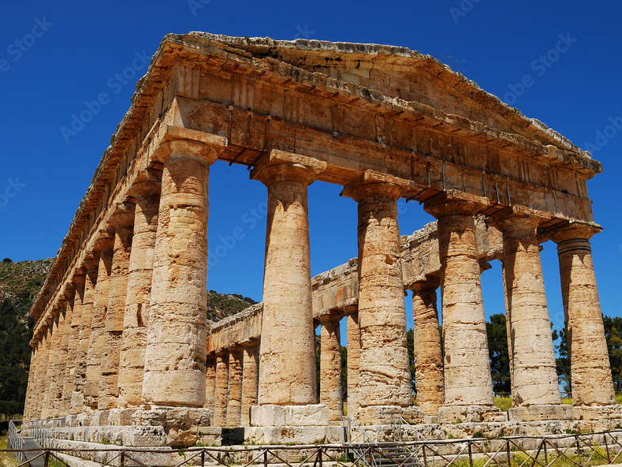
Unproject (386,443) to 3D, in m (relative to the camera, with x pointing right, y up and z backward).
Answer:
(1.56, -4.32, -11.76)

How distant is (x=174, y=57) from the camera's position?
46.6 feet

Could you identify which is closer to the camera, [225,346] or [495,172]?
[495,172]

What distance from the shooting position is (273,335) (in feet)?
44.8

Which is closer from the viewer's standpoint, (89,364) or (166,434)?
(166,434)

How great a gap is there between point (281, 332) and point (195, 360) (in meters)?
2.14

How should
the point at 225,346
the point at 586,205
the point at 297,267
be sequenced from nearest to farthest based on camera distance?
the point at 297,267 → the point at 586,205 → the point at 225,346

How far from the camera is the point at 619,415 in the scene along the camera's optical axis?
18.8 meters

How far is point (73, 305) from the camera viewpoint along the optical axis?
27360 millimetres

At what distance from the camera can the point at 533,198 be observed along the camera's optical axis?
20.1 meters

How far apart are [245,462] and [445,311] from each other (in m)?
8.18

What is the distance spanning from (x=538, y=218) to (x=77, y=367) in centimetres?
1785

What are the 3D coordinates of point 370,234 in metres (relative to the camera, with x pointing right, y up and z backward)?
(1.70, -0.03, -16.20)

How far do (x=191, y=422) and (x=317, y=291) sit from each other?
17.0 metres

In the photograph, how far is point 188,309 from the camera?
42.2ft

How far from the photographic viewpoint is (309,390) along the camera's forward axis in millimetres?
13352

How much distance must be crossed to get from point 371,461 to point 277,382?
2756 mm

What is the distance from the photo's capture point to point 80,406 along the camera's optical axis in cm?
1973

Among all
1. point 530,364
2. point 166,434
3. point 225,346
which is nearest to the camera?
point 166,434

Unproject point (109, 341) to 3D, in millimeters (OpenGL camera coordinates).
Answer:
(-6308, -3362, -17881)

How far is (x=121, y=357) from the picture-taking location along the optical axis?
15.0 m

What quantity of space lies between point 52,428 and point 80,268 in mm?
6887

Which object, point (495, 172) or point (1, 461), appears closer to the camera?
point (1, 461)
